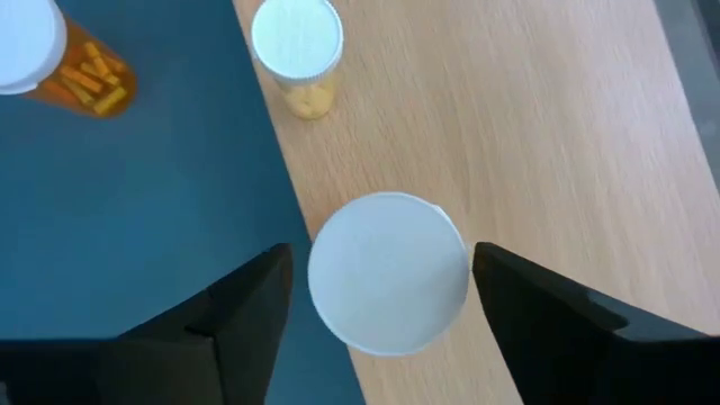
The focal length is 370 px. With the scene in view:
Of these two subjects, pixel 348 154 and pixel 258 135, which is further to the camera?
pixel 258 135

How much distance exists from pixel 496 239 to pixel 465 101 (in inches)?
2.61

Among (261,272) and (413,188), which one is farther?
(413,188)

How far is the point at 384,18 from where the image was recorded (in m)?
0.17

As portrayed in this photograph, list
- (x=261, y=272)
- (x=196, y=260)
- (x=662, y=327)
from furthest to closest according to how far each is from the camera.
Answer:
1. (x=196, y=260)
2. (x=261, y=272)
3. (x=662, y=327)

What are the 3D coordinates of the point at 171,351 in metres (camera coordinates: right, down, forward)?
(-0.024, 0.019, 0.047)

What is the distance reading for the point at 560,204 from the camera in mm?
174

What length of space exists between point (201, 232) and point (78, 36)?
4.30 inches

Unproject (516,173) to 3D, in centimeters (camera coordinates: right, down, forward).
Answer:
(7.5, -1.2, 17.3)

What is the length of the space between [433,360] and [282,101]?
0.450ft

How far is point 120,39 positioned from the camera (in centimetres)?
20.5

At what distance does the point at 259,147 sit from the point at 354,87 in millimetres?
71

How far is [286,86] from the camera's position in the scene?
0.12 meters

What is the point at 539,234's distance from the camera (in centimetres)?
17.3

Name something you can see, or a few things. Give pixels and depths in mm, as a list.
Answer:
- white cap (387, 273): 103 mm
- bottle (299, 51): 109 mm

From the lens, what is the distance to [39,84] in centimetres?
14.7

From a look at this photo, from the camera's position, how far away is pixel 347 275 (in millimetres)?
102

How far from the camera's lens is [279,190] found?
209 mm
